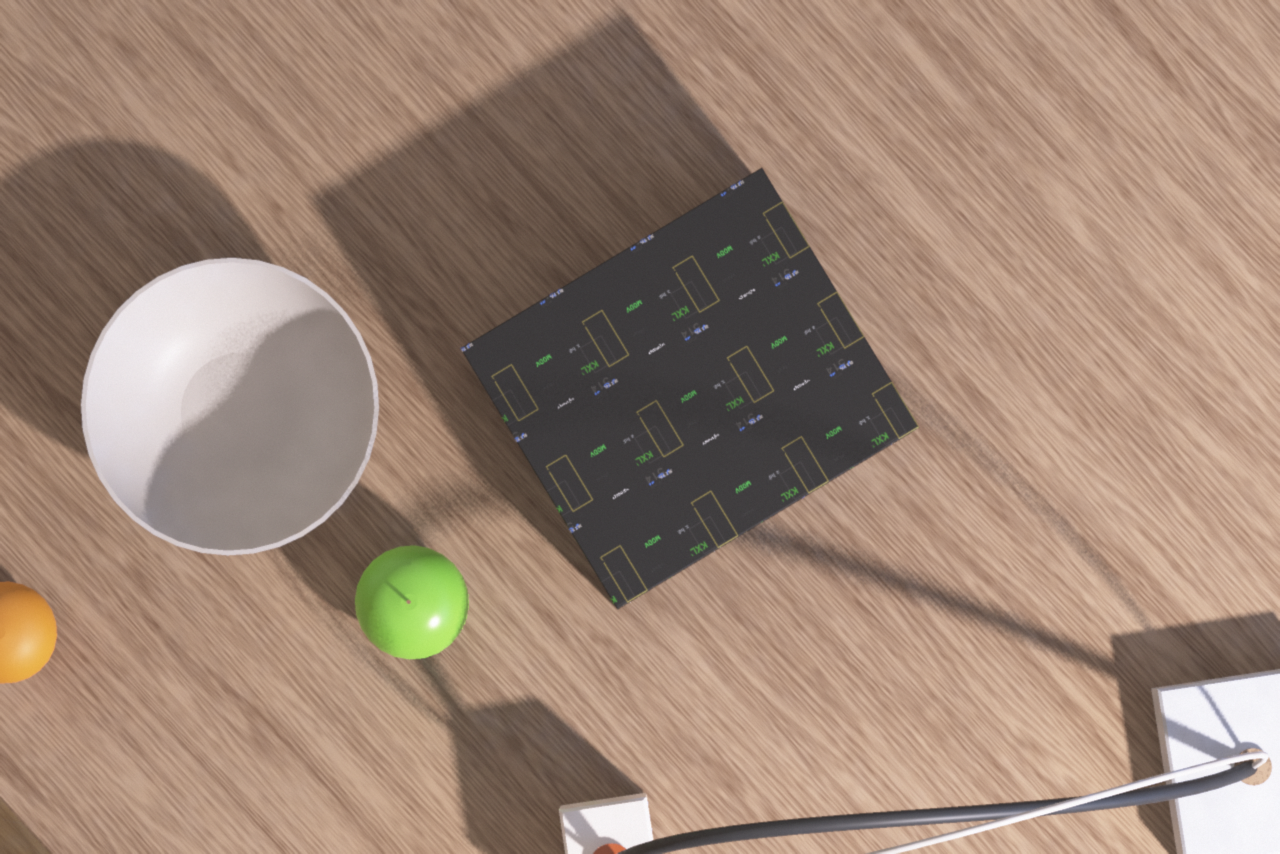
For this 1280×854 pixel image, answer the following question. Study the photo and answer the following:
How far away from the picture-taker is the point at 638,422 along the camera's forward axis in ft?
8.907

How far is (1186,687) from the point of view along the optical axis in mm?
2758

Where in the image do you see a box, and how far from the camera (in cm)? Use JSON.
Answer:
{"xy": [689, 388], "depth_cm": 271.6}

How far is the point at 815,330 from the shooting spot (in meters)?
2.718

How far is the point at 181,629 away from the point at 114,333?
20.5cm

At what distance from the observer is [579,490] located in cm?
271.3

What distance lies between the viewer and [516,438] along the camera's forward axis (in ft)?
8.905

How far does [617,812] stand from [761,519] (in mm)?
211

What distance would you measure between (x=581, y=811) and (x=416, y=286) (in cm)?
37.0

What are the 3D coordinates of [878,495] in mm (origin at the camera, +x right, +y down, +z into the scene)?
(159, 46, 2803)

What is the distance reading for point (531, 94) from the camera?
2.816m

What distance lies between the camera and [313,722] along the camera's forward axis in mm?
2796

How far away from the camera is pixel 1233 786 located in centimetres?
275.4

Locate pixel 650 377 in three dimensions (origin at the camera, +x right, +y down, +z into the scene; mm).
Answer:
(7, -32, 2716)

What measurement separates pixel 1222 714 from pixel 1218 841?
83mm
